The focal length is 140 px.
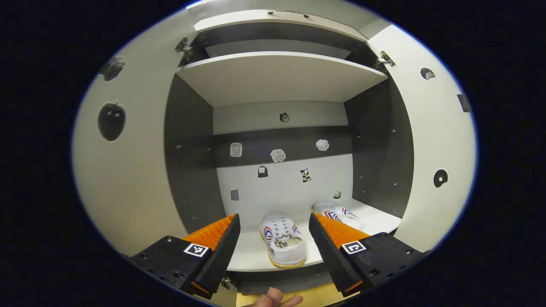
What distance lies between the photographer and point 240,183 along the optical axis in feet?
1.39

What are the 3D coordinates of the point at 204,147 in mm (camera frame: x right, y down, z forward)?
(-182, -26, 332)

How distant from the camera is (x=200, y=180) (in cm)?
28.1

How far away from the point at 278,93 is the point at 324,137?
0.23 m

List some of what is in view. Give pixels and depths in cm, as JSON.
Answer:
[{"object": "shelf", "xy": [256, 256], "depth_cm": 21.7}]

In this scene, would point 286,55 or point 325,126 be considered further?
point 325,126

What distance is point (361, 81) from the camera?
0.26 meters

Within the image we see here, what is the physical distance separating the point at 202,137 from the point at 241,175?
0.589 feet

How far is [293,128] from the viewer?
1.421 ft

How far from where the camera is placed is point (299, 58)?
193 millimetres

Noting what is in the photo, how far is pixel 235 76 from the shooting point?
0.804 feet

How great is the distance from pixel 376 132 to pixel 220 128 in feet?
1.58

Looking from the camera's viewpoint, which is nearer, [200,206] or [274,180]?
[200,206]

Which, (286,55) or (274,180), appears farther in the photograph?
(274,180)

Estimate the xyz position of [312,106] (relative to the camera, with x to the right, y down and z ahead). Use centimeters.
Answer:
(14.1, -19.5, 43.7)

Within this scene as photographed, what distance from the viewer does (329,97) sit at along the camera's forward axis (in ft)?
1.30

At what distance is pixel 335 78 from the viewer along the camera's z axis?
26.6 cm

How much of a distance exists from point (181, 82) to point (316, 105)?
422 mm
